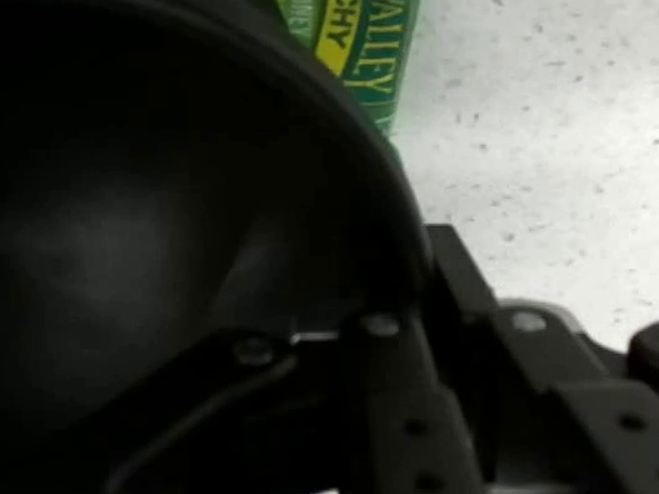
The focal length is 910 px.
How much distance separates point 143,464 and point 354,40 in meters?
0.131

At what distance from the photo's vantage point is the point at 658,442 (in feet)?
0.319

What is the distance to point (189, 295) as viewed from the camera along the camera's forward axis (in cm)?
20.0

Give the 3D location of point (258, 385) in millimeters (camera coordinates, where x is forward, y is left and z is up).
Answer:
(117, 9, -18)

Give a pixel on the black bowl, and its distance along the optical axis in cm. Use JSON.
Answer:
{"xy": [54, 224], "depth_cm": 18.8}

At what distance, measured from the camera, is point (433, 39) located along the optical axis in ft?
0.770

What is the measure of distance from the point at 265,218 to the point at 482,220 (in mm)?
101

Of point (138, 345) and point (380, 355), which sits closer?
point (380, 355)

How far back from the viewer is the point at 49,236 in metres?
0.188

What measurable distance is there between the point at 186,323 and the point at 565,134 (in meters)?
0.119

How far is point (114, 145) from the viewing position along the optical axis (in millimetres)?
183

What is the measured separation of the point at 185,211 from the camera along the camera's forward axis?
19.3 centimetres

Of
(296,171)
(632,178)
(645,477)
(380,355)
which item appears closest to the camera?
(645,477)

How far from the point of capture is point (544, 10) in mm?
231

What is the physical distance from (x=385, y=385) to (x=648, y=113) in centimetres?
17.2

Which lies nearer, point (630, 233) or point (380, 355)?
point (380, 355)

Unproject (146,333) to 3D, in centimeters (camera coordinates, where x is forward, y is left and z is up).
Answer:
(20.0, 4.1, -1.9)

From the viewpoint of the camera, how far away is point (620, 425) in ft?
0.327
